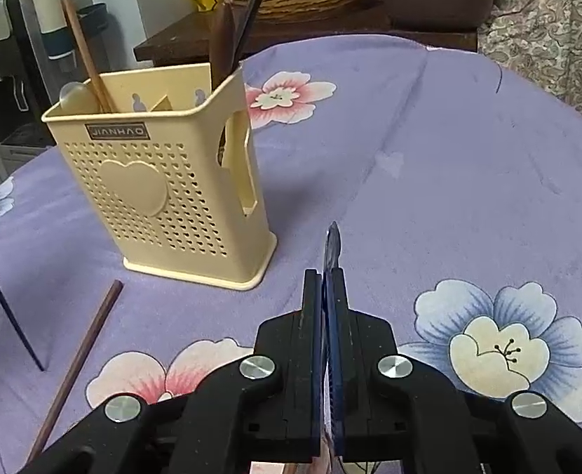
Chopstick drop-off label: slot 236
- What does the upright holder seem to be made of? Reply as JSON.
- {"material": "plastic"}
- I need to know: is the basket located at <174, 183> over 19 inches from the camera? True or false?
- False.
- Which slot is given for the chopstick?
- The chopstick should go in slot 236.
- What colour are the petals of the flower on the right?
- The petals of the flower on the right are blue.
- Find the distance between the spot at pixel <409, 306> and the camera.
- 11.5 inches.
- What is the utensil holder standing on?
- The utensil holder is standing on a flowered tablecloth.
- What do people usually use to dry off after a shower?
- A towel
